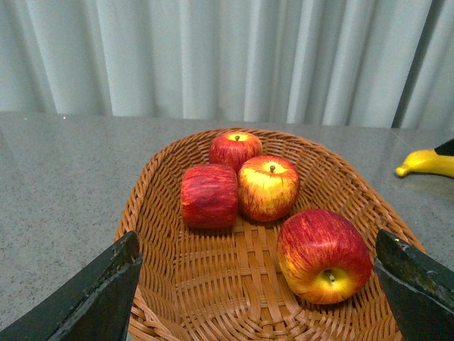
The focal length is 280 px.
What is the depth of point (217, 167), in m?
0.292
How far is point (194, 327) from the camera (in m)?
0.211
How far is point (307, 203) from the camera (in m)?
0.358
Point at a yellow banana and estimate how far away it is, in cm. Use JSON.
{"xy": [421, 161], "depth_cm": 44.7}
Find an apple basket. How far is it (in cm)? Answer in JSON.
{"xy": [213, 284], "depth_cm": 24.7}
